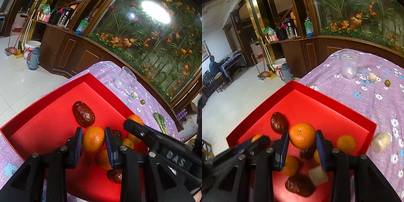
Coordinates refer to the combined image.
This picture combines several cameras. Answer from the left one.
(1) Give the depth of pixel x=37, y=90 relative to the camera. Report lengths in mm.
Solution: about 1029 mm
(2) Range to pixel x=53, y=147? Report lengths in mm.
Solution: about 111 mm
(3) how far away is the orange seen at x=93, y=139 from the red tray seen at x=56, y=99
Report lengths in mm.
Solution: about 109 mm
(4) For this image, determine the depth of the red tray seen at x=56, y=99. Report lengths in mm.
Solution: about 166 mm
